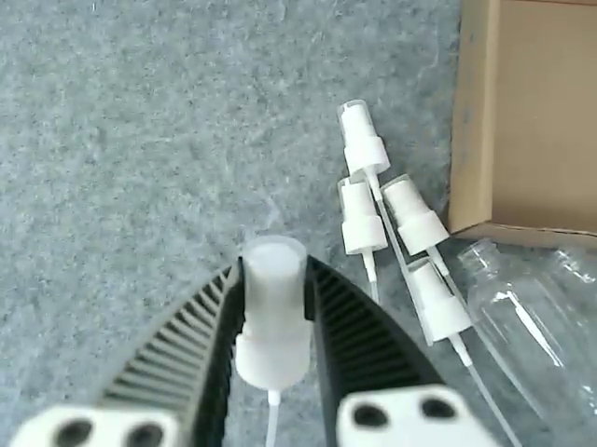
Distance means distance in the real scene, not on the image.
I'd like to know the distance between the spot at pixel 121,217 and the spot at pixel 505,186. 217 millimetres.
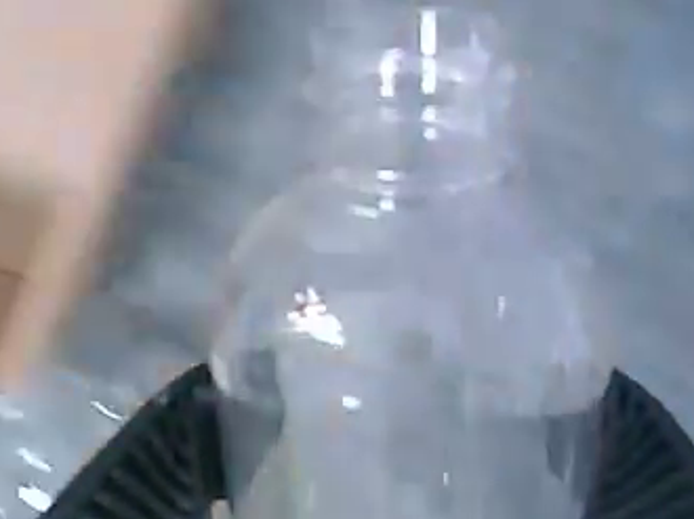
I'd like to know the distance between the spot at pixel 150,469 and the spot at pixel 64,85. 148 millimetres.
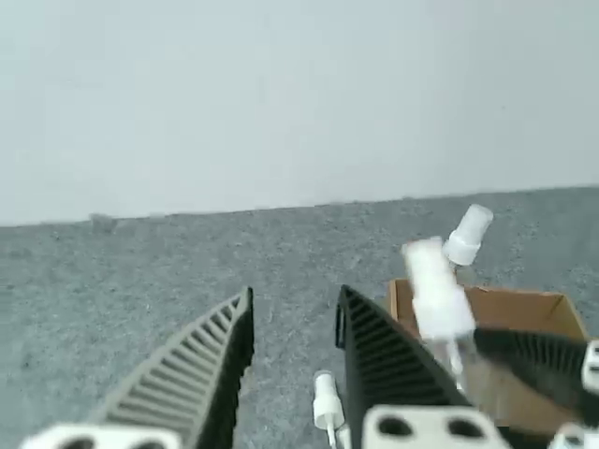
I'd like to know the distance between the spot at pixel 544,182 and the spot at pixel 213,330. 691 millimetres.
